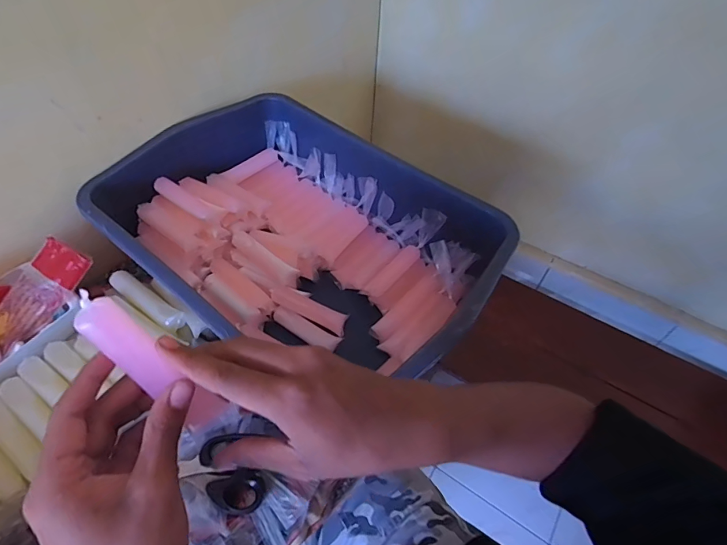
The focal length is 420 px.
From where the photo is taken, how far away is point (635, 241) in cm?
103.1

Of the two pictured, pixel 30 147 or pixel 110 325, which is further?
pixel 30 147

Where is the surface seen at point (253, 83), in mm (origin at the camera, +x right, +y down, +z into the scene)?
(-190, -325, 713)

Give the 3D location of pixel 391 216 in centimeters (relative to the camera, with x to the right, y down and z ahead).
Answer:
(4.1, -8.6, 64.4)

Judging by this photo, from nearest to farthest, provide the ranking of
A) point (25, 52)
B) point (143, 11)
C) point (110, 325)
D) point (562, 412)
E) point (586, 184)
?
point (110, 325), point (562, 412), point (25, 52), point (143, 11), point (586, 184)

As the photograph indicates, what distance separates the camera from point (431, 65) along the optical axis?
1038mm

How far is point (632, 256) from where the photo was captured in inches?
41.95

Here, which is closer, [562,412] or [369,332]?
[562,412]

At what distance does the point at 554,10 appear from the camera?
73.8 centimetres

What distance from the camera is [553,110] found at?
2.964 feet

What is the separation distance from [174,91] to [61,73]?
14.8 centimetres

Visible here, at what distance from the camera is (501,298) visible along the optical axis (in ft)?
3.517

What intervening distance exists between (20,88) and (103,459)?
0.435 metres

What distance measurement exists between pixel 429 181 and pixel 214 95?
368 millimetres

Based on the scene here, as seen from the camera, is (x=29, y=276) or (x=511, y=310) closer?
(x=29, y=276)

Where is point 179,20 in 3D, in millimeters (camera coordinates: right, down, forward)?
(-256, -350, 569)

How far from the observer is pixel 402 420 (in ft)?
0.914

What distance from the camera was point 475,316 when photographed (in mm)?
434

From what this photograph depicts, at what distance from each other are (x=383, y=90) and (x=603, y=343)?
823 mm

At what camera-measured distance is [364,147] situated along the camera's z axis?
609mm

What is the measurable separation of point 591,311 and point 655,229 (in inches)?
9.51

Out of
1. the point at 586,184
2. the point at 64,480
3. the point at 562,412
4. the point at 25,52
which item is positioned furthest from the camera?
the point at 586,184

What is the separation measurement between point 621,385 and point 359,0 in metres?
1.026
